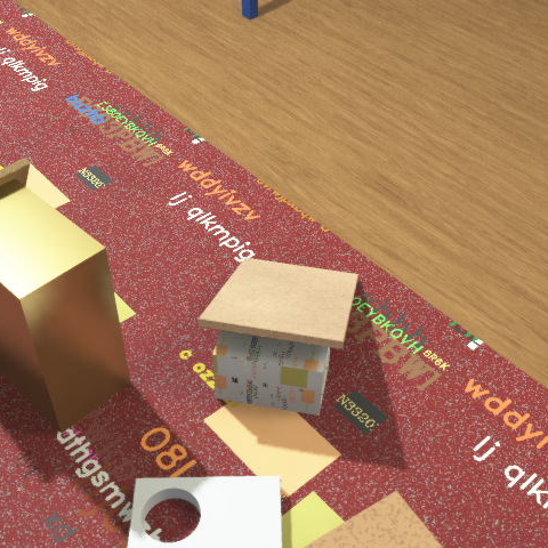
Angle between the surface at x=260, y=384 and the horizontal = 90°
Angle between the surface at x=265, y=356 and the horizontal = 1°
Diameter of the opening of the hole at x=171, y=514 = 0.032 m
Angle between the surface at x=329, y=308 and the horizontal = 27°
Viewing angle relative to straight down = 46°
